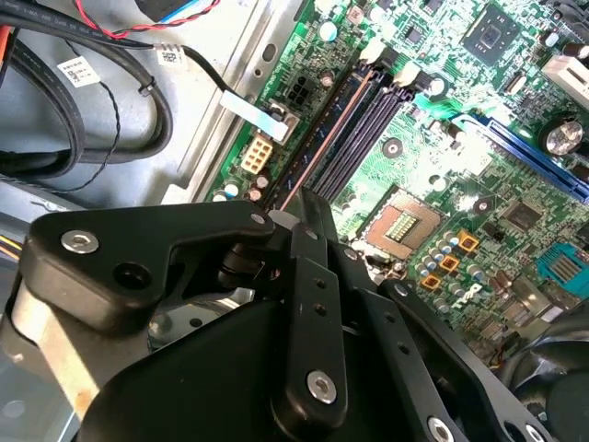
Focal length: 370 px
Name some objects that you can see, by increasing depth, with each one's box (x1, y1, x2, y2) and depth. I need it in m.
1. red wire: [75, 0, 221, 40], 0.147 m
2. black cable bundle: [0, 0, 231, 180], 0.147 m
3. green motherboard: [209, 0, 589, 358], 0.229 m

